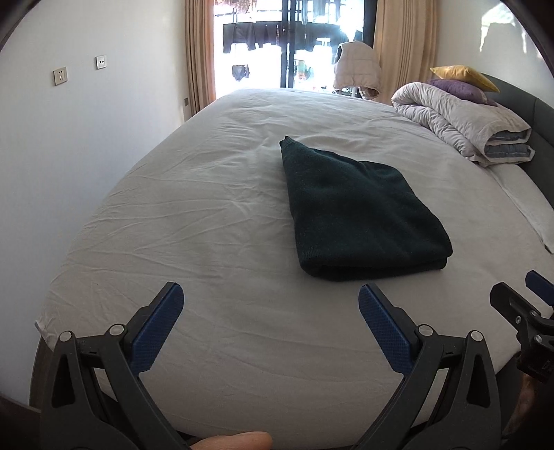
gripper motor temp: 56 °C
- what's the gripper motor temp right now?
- The gripper motor is at 56 °C.
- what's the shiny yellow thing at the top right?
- It looks like a yellow pillow or cushion, on top of a purple one.
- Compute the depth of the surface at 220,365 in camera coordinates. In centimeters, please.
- Around 16.4cm.
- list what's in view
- A bed with a folded dark cloth on it, a rolled-up quilt, pillows, curtains, a window with laundry hanging outside, wall plates and the gripper parts.
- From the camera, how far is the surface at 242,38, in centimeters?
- About 253.4cm from the camera.
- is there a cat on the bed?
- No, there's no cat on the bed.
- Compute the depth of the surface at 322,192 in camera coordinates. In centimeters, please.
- Close to 30.7cm.
